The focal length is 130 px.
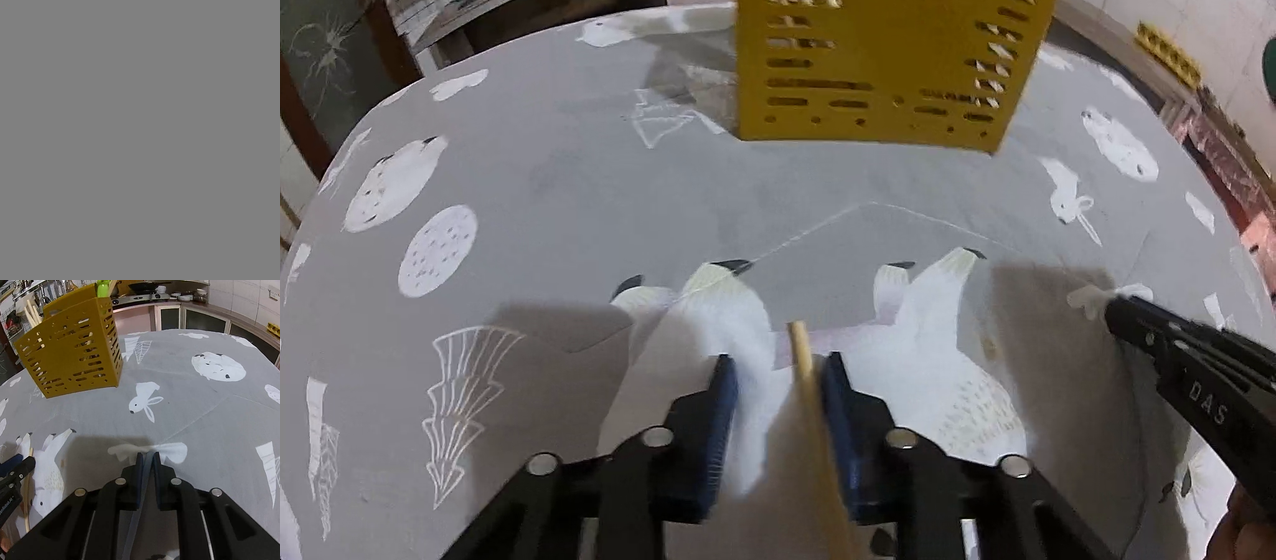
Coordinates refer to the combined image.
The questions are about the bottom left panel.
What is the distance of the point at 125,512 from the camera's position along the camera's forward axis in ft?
0.319

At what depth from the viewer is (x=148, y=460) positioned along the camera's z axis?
0.404 feet

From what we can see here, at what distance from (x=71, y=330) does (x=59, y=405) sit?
4.65 inches

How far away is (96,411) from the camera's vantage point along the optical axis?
0.166 meters

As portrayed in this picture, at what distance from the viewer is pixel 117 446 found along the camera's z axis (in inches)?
5.33

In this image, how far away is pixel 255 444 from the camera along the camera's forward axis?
11.0 cm

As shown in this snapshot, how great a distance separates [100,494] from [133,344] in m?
0.281

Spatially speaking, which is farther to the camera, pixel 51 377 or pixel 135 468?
pixel 51 377

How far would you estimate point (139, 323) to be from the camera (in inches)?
38.13

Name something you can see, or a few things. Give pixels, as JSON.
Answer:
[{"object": "thin pale-blue utensil", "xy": [141, 495]}, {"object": "chopstick", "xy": [26, 493]}]

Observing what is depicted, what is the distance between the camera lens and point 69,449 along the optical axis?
13.9 centimetres

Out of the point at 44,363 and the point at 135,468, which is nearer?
the point at 135,468

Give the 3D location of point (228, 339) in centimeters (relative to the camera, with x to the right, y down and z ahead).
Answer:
(24.6, -23.0, 26.0)

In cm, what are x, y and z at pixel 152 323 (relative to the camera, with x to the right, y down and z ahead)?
(10.7, -90.7, 100.8)

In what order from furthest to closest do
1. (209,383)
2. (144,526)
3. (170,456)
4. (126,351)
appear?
(126,351), (209,383), (170,456), (144,526)

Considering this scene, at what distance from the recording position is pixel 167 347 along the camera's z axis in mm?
235

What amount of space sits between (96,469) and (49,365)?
162 mm

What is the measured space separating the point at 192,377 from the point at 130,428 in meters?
0.119
